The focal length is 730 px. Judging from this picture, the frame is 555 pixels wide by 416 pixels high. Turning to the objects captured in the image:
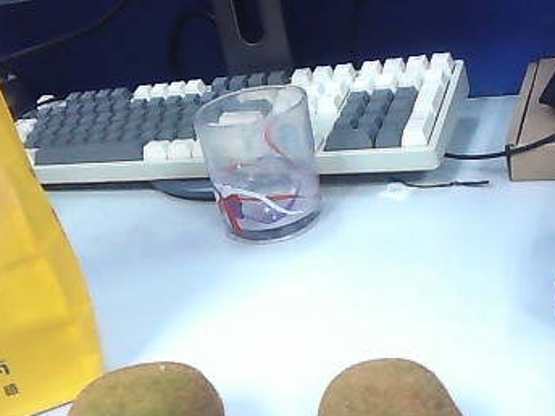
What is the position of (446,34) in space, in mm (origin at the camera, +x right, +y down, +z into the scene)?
(148, -153, 664)

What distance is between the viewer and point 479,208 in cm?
49.7

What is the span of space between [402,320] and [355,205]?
14.6cm

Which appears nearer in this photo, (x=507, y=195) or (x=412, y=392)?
(x=412, y=392)

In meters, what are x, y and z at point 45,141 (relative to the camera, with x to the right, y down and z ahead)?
(-0.220, -0.064, 0.689)

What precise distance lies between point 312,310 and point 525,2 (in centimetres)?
35.8

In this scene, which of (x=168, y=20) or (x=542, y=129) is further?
(x=168, y=20)

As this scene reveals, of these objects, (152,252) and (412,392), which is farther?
(152,252)

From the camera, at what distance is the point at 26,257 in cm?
35.0

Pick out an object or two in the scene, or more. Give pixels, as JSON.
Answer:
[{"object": "glass", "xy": [260, 162]}]

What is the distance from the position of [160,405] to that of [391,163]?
289 millimetres

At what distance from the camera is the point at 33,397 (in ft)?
1.26

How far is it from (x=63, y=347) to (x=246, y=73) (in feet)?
1.26

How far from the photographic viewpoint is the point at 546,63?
63.3cm

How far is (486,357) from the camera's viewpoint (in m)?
0.36

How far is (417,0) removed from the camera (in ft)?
2.15

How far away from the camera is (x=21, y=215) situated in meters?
0.34

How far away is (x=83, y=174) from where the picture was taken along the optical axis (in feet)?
2.12
